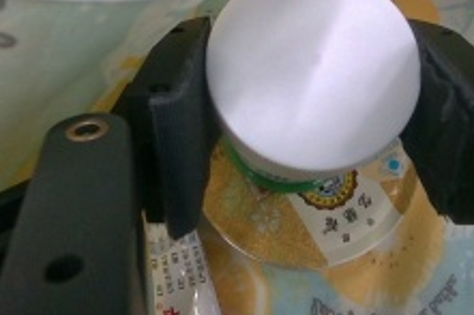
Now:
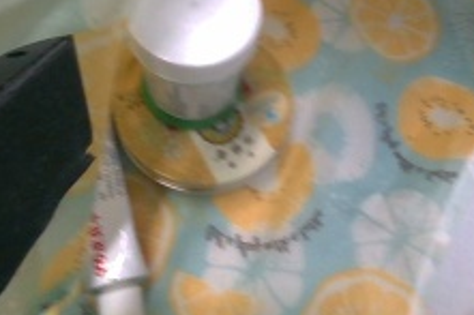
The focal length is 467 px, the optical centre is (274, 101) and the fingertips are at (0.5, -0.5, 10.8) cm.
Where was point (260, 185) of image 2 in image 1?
[379, 246]
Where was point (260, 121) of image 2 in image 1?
[379, 172]
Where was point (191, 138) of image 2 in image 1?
[290, 202]
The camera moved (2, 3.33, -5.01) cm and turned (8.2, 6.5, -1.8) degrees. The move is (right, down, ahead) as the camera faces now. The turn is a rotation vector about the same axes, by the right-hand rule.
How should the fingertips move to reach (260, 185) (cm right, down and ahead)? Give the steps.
Match in image 1: (379, 246)
Lens distortion: small
Without the rotation = (379, 246) rotated by (-8.2, -6.5, 1.8) degrees = (323, 322)
Shift in y = 322 - 185 = 137 px
Pixels from centre = 322 - 101 = 221 px
Depth = (focal length * move down - pixels from centre * move ahead) / shift = (467 * 3.33 - 221 * (-5.01)) / 137 = (1555.11 - (-1107.21)) / 137 = 2662.32 / 137 = 19.4 cm
Right of the camera = (x - centre x) * depth / focal length = (260 - 274) * 19.4 / 467 = -0.6 cm
Down from the camera = (y - centre y) * depth / focal length = (185 - 101) * 19.4 / 467 = 3.5 cm
From the fingertips = (right, down, depth) - fingertips = (-0.6, 3.5, 19.4) - (0.5, -0.5, 10.8) = (-1.1, 4.0, 8.6) cm
Would the fingertips close on that exact spot? no
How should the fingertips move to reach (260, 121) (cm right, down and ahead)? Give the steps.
Match in image 1: (379, 172)
Lens distortion: small
Without the rotation = (379, 172) rotated by (-8.2, -6.5, 1.8) degrees = (324, 243)
Shift in y = 243 - 121 = 122 px
Pixels from centre = 243 - 101 = 142 px
Depth = (focal length * move down - pixels from centre * move ahead) / shift = (467 * 3.33 - 142 * (-5.01)) / 122 = (1555.11 - (-711.42)) / 122 = 2266.53 / 122 = 18.6 cm
Right of the camera = (x - centre x) * depth / focal length = (260 - 274) * 18.6 / 467 = -0.6 cm
Down from the camera = (y - centre y) * depth / focal length = (121 - 101) * 18.6 / 467 = 0.8 cm
From the fingertips = (right, down, depth) - fingertips = (-0.6, 0.8, 18.6) - (0.5, -0.5, 10.8) = (-1.1, 1.3, 7.8) cm
Would the fingertips close on that exact spot? no
